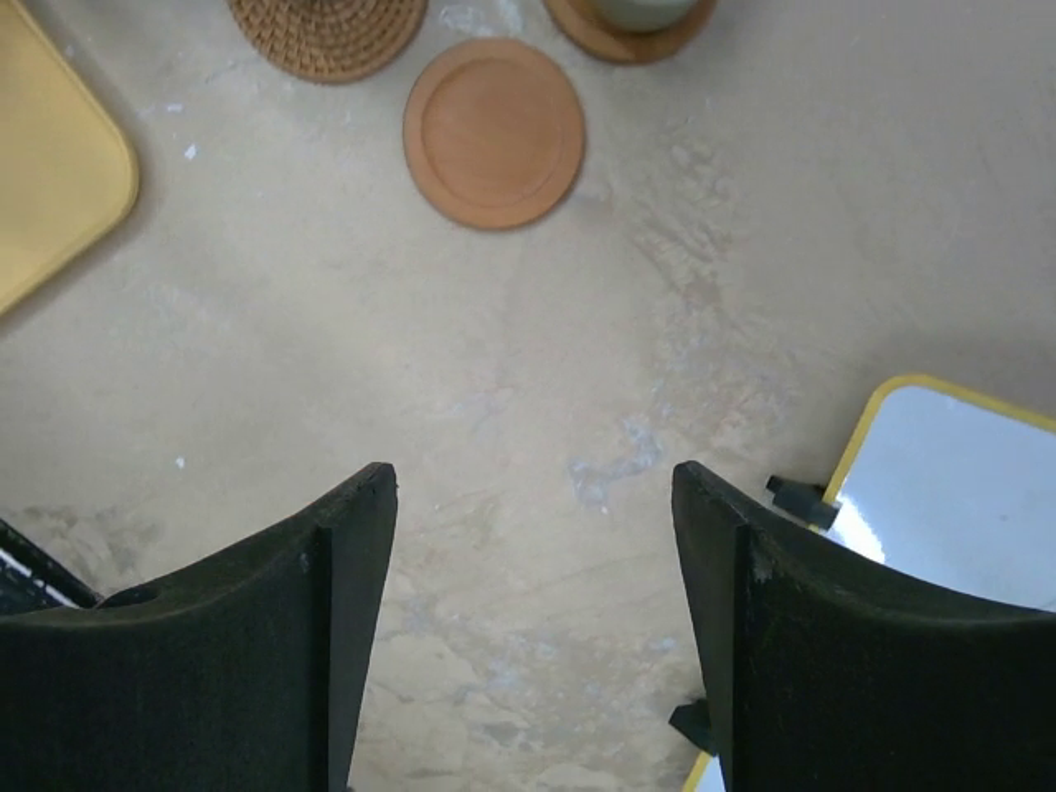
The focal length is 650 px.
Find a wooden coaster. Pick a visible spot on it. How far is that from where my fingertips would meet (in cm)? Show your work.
Where the fingertips would meet: pixel (534, 473), depth ≈ 15.0 cm
Wooden coaster: pixel (492, 119), depth ≈ 32.0 cm
Forward = object depth − fingertip depth = 32.0 − 15.0 = 17.0 cm
Right of the fingertips ≈ -2.2 cm
Down from the fingertips ≈ -15.7 cm
Total distance = √(forward² + right² + down²) = √(17.0² + (-2.2)² + (-15.7)²) = 23.2 cm
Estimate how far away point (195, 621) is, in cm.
6.3
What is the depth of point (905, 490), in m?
0.325
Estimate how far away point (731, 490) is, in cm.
12.1
